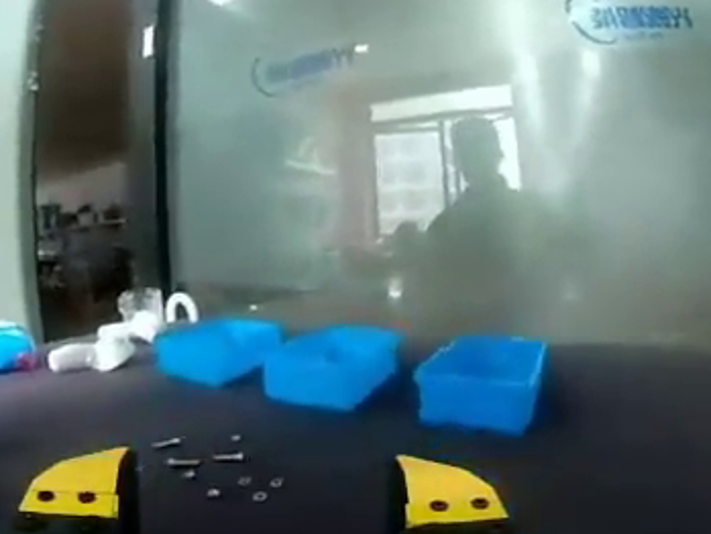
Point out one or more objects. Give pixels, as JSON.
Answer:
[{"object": "dark table", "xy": [657, 508]}]

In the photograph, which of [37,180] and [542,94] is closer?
[542,94]

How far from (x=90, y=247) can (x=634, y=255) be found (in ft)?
5.266

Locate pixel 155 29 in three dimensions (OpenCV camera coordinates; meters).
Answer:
(-0.496, -0.629, 0.919)

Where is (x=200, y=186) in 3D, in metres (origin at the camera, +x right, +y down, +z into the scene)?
(-0.355, -0.188, 0.945)

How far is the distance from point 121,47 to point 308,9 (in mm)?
757

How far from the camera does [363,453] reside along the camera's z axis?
0.345 metres

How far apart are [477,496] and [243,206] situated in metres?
0.873

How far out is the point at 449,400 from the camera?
39.0 cm

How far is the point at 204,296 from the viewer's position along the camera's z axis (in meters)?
0.975

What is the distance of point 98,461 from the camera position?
0.082 metres

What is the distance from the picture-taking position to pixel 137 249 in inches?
39.05

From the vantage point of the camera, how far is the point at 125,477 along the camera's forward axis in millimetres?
81

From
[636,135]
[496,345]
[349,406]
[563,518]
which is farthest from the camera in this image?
[636,135]

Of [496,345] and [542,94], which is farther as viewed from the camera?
[542,94]

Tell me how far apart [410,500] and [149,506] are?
0.250m

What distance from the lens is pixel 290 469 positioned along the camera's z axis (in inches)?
12.37

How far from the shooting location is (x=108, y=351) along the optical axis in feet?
1.776
